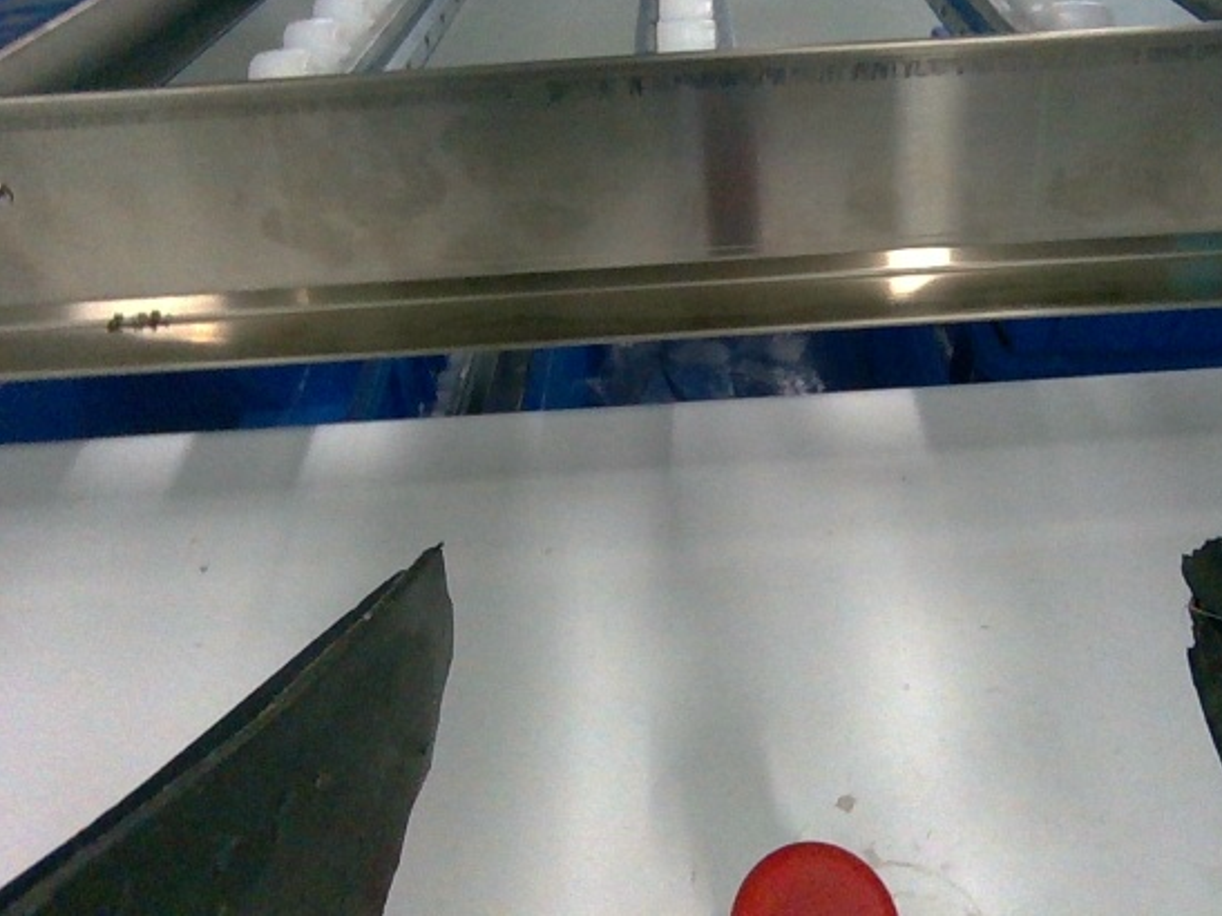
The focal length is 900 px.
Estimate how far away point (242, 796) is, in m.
0.067
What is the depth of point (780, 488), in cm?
36.8
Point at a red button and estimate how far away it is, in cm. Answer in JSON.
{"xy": [812, 885], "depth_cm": 20.5}
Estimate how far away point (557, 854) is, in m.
0.276
